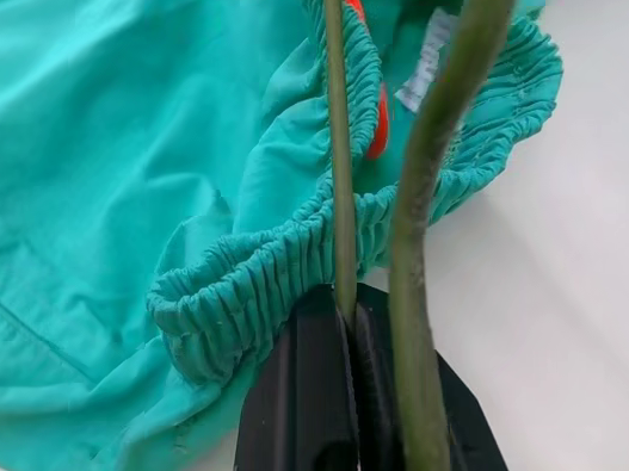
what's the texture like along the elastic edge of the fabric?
ruffled, with tight gathers
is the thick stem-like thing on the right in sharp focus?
no, it looks soft and a bit blurry.
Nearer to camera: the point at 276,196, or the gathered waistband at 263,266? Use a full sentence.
In this photo, of the point at 276,196 and the gathered waistband at 263,266, the one closer to the camera is the gathered waistband at 263,266.
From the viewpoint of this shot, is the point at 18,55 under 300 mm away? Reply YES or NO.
YES
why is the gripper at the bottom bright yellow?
it isn't yellow, the gripper at the bottom is black.
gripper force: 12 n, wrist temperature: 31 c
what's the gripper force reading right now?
the gripper force reads 12 n.
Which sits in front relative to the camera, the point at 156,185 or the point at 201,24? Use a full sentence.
In this photo, of the point at 156,185 and the point at 201,24, the one closer to the camera is the point at 156,185.
